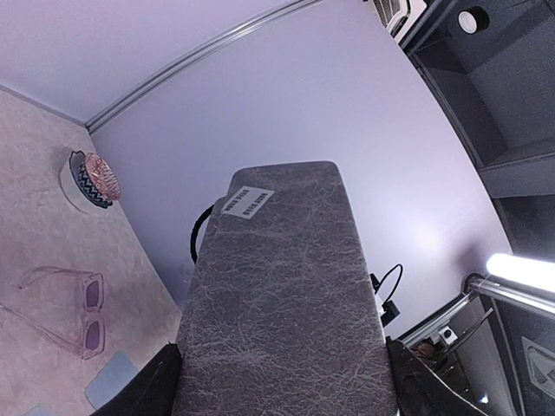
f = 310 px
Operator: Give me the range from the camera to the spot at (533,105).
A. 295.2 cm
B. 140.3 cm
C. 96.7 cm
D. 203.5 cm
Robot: D.
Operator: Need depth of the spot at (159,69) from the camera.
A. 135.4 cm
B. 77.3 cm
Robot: B.
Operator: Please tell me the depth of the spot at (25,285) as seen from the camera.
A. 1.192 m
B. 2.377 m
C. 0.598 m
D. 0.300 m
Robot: D.
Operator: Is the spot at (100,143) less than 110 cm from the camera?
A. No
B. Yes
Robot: B.
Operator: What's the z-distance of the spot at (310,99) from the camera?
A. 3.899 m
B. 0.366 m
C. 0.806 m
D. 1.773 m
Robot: C.
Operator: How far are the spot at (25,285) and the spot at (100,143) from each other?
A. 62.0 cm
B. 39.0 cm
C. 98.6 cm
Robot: A.
